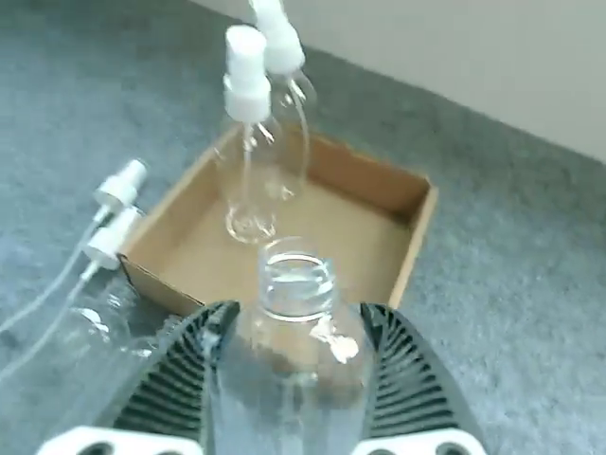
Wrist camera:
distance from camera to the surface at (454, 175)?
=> 14.4 in
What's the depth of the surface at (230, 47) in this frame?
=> 7.7 in
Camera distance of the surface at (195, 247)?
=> 11.4 in
